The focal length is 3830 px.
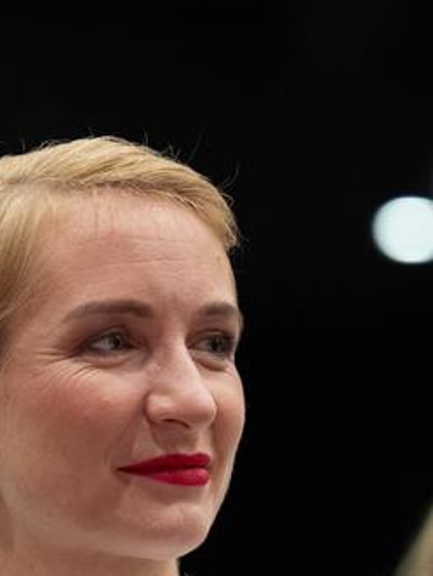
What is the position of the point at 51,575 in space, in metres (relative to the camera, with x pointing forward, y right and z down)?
(3.01, -0.13, 0.23)

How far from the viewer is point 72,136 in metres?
9.97

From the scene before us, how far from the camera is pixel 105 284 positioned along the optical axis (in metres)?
3.00

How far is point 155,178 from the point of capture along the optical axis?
10.5 feet

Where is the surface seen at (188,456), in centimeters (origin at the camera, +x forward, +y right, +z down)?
(291, -2, 13)

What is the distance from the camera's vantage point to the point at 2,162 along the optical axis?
10.9 feet

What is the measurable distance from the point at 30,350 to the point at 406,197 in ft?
25.2

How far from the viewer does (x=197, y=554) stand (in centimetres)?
1029

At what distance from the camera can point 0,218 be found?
3142mm

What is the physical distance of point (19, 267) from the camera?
3.08 metres

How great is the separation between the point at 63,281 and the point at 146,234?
0.26ft

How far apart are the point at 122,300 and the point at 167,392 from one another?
103mm

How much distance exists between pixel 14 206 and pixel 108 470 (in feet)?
1.12

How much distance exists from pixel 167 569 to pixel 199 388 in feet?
0.73

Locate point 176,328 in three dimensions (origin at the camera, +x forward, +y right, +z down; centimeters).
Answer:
(299, -3, 3)

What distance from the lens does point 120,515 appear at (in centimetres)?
289

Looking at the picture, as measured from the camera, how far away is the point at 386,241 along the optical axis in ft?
35.0
